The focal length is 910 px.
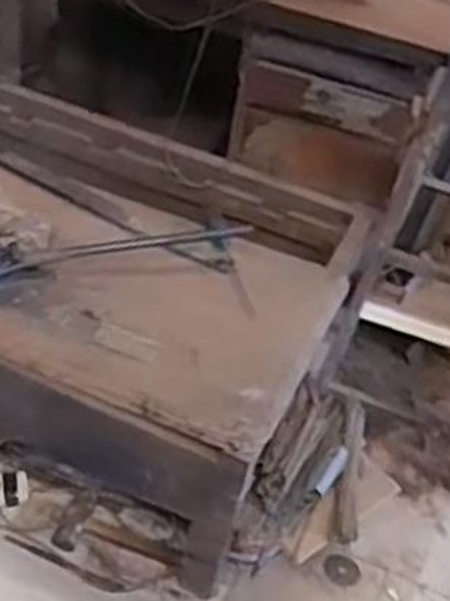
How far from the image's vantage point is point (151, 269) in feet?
5.328

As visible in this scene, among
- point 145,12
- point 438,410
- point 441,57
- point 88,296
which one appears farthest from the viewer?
point 438,410

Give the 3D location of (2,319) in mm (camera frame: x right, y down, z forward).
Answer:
(-377, 33, 1522)

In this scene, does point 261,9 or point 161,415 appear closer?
point 161,415

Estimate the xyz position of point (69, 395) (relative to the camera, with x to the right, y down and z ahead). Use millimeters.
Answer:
(-251, 154, 1455)

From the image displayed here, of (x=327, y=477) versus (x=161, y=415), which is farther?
(x=327, y=477)

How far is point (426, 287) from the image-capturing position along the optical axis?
2.272 m

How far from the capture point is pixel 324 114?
1878 millimetres

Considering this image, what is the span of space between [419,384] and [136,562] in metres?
0.908

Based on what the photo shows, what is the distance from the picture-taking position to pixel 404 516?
1890 mm

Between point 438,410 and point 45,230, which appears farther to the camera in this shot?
point 438,410

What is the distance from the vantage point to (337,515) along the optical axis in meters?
1.570

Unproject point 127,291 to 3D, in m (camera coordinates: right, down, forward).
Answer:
(-0.172, -0.015, 1.597)

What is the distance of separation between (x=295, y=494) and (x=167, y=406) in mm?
318

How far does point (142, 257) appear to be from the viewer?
5.347 ft

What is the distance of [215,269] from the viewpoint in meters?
1.678

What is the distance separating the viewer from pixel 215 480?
57.05 inches

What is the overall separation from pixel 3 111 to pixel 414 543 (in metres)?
1.320

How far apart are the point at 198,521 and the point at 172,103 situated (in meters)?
1.076

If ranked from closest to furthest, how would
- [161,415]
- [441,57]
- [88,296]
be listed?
[161,415] → [88,296] → [441,57]

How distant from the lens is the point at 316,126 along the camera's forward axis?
1917mm

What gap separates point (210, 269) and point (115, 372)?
312 mm

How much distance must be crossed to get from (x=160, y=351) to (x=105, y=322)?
0.124 metres
